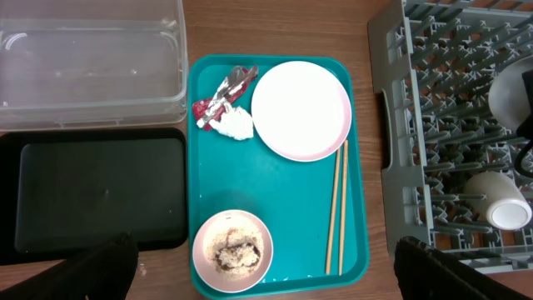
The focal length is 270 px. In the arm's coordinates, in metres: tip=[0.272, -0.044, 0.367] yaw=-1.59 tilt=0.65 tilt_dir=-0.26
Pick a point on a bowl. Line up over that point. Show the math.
Bowl: pixel (228, 217)
Where the gripper would land: (228, 210)
Error right in the picture ≈ 0.001 m
Error up in the picture ≈ -0.013 m
Picture right, in the arm's axes = (cos(yaw), sin(yaw)) = (cos(-1.59), sin(-1.59)) = (-0.019, -1.000)
Picture up, in the arm's axes = (-sin(yaw), cos(yaw)) = (1.000, -0.019)
Move = error right * picture right + error up * picture up = 0.001 * (-0.019, -1.000) + (-0.013) * (1.000, -0.019) = (-0.013, -0.001) m
New position = tip + move = (0.272, -0.044) + (-0.013, -0.001) = (0.259, -0.045) m
Distance to move = sqrt((-0.013)^2 + (-0.001)^2) = 0.013 m
Lined up before the move (within 0.02 m)? 0.013 < 0.02, so yes
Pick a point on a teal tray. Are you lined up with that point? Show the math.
Teal tray: pixel (243, 178)
Where the gripper would land: (228, 210)
Error right in the picture ≈ 0.026 m
Error up in the picture ≈ 0.052 m
Picture right, in the arm's axes = (cos(yaw), sin(yaw)) = (cos(-1.59), sin(-1.59)) = (-0.019, -1.000)
Picture up, in the arm's axes = (-sin(yaw), cos(yaw)) = (1.000, -0.019)
Move = error right * picture right + error up * picture up = 0.026 * (-0.019, -1.000) + 0.052 * (1.000, -0.019) = (0.052, -0.027) m
New position = tip + move = (0.272, -0.044) + (0.052, -0.027) = (0.324, -0.071) m
Distance to move = sqrt(0.052^2 + (-0.027)^2) = 0.059 m
Lined up (within 0.02 m)? 0.059 >= 0.02, so no
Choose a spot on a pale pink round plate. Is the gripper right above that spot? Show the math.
Pale pink round plate: pixel (301, 99)
Where the gripper would land: (228, 210)
Error right in the picture ≈ 0.129 m
Error up in the picture ≈ 0.200 m
Picture right, in the arm's axes = (cos(yaw), sin(yaw)) = (cos(-1.59), sin(-1.59)) = (-0.019, -1.000)
Picture up, in the arm's axes = (-sin(yaw), cos(yaw)) = (1.000, -0.019)
Move = error right * picture right + error up * picture up = 0.129 * (-0.019, -1.000) + 0.200 * (1.000, -0.019) = (0.198, -0.133) m
New position = tip + move = (0.272, -0.044) + (0.198, -0.133) = (0.470, -0.177) m
Distance to move = sqrt(0.198^2 + (-0.133)^2) = 0.239 m
Lined up (within 0.02 m)? 0.239 >= 0.02, so no
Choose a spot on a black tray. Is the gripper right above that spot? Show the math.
Black tray: pixel (93, 183)
Where the gripper would land: (228, 210)
Error right in the picture ≈ -0.215 m
Error up in the picture ≈ 0.039 m
Picture right, in the arm's axes = (cos(yaw), sin(yaw)) = (cos(-1.59), sin(-1.59)) = (-0.019, -1.000)
Picture up, in the arm's axes = (-sin(yaw), cos(yaw)) = (1.000, -0.019)
Move = error right * picture right + error up * picture up = -0.215 * (-0.019, -1.000) + 0.039 * (1.000, -0.019) = (0.043, 0.214) m
New position = tip + move = (0.272, -0.044) + (0.043, 0.214) = (0.315, 0.170) m
Distance to move = sqrt(0.043^2 + 0.214^2) = 0.218 m
Lined up (within 0.02 m)? 0.218 >= 0.02, so no
